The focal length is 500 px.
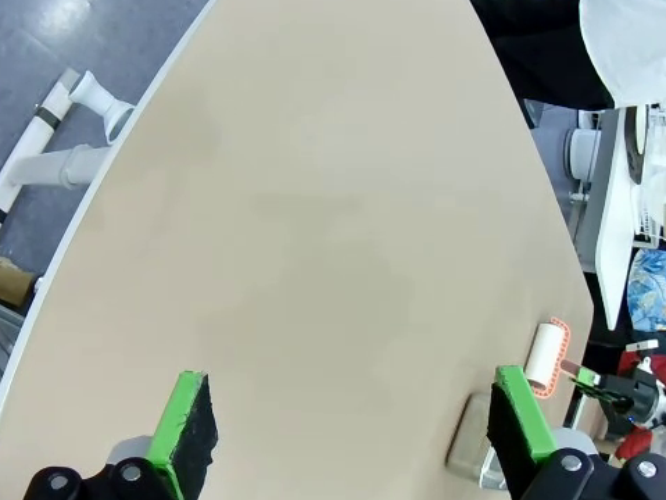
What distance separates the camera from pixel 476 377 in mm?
620

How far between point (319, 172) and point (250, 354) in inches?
5.33

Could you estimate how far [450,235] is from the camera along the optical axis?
0.514 metres

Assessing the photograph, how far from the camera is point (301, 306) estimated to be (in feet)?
1.181

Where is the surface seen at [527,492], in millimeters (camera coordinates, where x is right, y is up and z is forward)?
(38, -47, 85)

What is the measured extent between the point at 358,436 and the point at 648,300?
1768 millimetres

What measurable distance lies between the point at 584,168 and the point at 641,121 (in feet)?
4.982

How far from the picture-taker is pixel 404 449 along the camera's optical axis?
19.79 inches

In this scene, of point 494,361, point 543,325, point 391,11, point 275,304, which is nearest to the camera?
point 275,304

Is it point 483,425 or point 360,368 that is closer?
point 360,368

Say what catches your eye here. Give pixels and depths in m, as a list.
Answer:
- rectangular steel pan [473, 436]: 0.574 m
- lint roller [548, 356]: 0.766 m
- table [318, 207]: 0.360 m

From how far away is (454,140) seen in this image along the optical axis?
496 mm

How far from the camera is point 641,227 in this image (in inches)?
67.73

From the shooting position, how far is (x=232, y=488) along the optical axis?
0.327m

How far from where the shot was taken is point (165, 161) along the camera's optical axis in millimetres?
264

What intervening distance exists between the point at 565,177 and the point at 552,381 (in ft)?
8.331

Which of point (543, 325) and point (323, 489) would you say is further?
point (543, 325)

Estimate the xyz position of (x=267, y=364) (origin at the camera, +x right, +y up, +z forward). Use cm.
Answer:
(-4.6, -7.9, 34.1)
